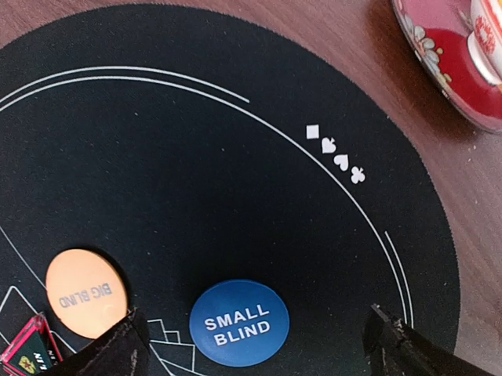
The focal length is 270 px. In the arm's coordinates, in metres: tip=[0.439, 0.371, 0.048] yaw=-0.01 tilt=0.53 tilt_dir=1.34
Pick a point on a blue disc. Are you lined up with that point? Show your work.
Blue disc: pixel (239, 319)
Where the gripper would land: (252, 306)
Error right in the picture ≈ -0.006 m
Error up in the picture ≈ -0.006 m
Picture right, in the arm's axes = (cos(yaw), sin(yaw)) = (cos(-0.01), sin(-0.01)) = (1.000, -0.010)
Picture up, in the arm's axes = (-sin(yaw), cos(yaw)) = (0.010, 1.000)
Move = error right × picture right + error up × picture up = -0.006 × (1.000, -0.010) + (-0.006) × (0.010, 1.000) = (-0.006, -0.006) m
New position = tip + move = (0.439, 0.371) + (-0.006, -0.006) = (0.433, 0.365) m
Distance to move = √((-0.006)² + (-0.006)²) = 0.008 m
Lined up (within 0.02 m)? 0.008 < 0.02, so yes
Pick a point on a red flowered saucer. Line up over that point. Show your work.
Red flowered saucer: pixel (436, 27)
Where the gripper would land: (252, 306)
Error right in the picture ≈ 0.143 m
Error up in the picture ≈ 0.177 m
Picture right, in the arm's axes = (cos(yaw), sin(yaw)) = (cos(-0.01), sin(-0.01)) = (1.000, -0.010)
Picture up, in the arm's axes = (-sin(yaw), cos(yaw)) = (0.010, 1.000)
Move = error right × picture right + error up × picture up = 0.143 × (1.000, -0.010) + 0.177 × (0.010, 1.000) = (0.145, 0.176) m
New position = tip + move = (0.439, 0.371) + (0.145, 0.176) = (0.584, 0.547) m
Distance to move = √(0.145² + 0.176²) = 0.228 m
Lined up before the move (within 0.02 m)? 0.228 ≥ 0.02, so no
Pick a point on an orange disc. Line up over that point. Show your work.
Orange disc: pixel (86, 289)
Where the gripper would land: (252, 306)
Error right in the picture ≈ -0.083 m
Error up in the picture ≈ 0.006 m
Picture right, in the arm's axes = (cos(yaw), sin(yaw)) = (cos(-0.01), sin(-0.01)) = (1.000, -0.010)
Picture up, in the arm's axes = (-sin(yaw), cos(yaw)) = (0.010, 1.000)
Move = error right × picture right + error up × picture up = -0.083 × (1.000, -0.010) + 0.006 × (0.010, 1.000) = (-0.083, 0.007) m
New position = tip + move = (0.439, 0.371) + (-0.083, 0.007) = (0.356, 0.378) m
Distance to move = √((-0.083)² + 0.007²) = 0.083 m
Lined up before the move (within 0.02 m)? 0.083 ≥ 0.02, so no
